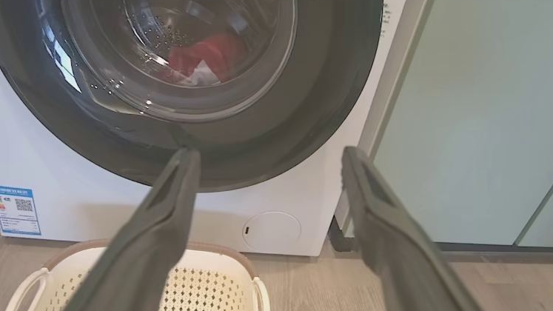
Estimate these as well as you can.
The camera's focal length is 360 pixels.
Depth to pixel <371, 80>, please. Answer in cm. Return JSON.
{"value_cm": 53.8}
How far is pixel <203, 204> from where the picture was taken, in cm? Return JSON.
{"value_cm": 65.4}
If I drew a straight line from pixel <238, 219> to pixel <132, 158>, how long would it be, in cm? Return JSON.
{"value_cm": 23.0}
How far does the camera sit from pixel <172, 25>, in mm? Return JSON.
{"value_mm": 493}
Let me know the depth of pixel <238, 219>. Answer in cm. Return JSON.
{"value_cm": 68.4}
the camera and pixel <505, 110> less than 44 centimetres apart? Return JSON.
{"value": false}
